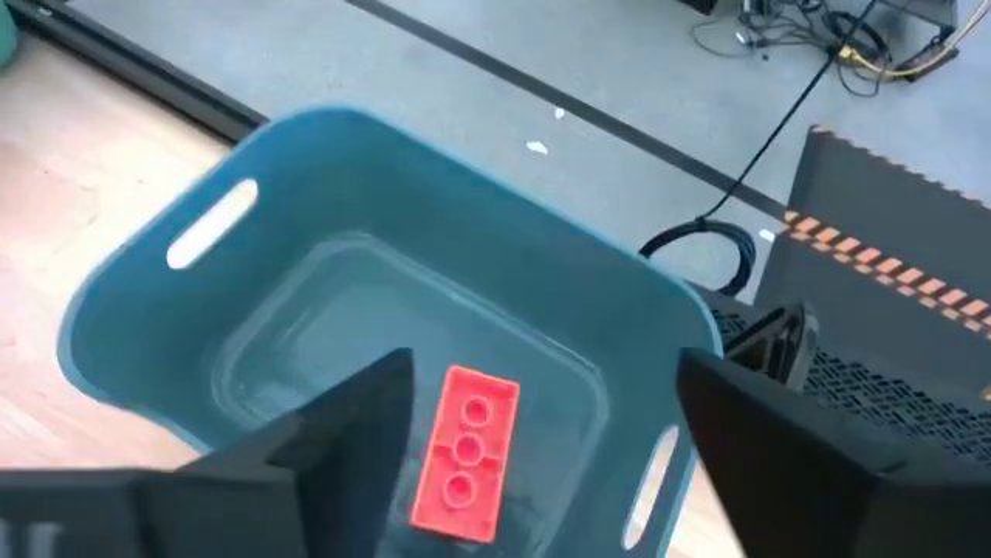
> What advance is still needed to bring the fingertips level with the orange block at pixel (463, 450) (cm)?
6.2 centimetres
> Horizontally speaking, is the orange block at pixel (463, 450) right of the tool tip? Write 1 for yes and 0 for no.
0
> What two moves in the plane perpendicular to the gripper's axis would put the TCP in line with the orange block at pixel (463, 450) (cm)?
left 2.4 centimetres and down 7.3 centimetres
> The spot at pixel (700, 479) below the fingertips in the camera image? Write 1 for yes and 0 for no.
1
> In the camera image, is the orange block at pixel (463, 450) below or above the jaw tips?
below
